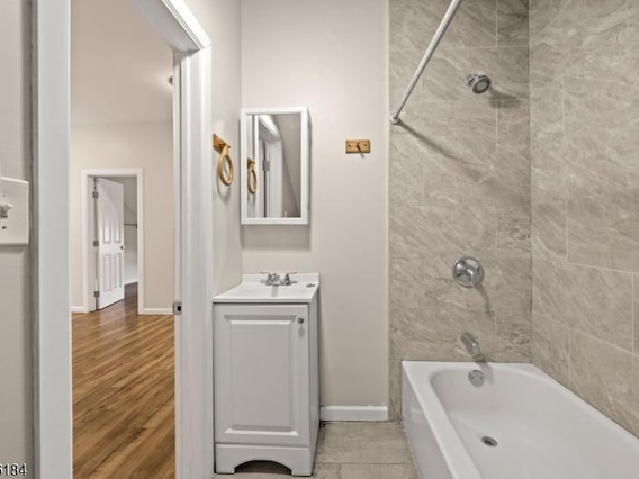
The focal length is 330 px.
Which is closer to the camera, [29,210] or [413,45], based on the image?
[29,210]

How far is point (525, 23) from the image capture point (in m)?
1.89

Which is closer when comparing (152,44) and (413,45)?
(413,45)

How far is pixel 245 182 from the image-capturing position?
79.0 inches

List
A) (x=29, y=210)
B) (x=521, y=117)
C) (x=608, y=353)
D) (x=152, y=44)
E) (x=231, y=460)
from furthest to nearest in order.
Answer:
1. (x=152, y=44)
2. (x=521, y=117)
3. (x=231, y=460)
4. (x=608, y=353)
5. (x=29, y=210)

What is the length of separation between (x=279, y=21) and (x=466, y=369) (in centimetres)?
238

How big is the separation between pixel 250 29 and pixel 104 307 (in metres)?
4.46

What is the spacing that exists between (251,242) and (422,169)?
1.14 meters

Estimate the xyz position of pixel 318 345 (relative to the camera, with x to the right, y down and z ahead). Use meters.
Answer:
(0.00, 0.66, 2.07)

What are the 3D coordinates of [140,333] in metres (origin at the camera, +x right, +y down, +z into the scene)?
(-1.98, 1.04, 3.72)

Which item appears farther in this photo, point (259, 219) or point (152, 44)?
point (152, 44)

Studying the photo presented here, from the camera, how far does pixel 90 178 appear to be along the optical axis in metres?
4.61

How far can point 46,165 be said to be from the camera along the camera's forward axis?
2.08 ft

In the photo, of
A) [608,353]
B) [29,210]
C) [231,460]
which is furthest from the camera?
[231,460]

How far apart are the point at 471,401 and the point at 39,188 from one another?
2039 millimetres

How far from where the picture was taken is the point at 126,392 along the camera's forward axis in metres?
2.36

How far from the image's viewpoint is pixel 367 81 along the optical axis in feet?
6.77

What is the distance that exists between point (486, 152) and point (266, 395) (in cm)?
177

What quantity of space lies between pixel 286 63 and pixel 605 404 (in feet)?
7.88

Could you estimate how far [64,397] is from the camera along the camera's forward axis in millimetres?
682

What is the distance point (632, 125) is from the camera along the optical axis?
122cm

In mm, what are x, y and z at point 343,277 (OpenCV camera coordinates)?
(153, 236, 2081)

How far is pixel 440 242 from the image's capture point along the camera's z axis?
1940 millimetres
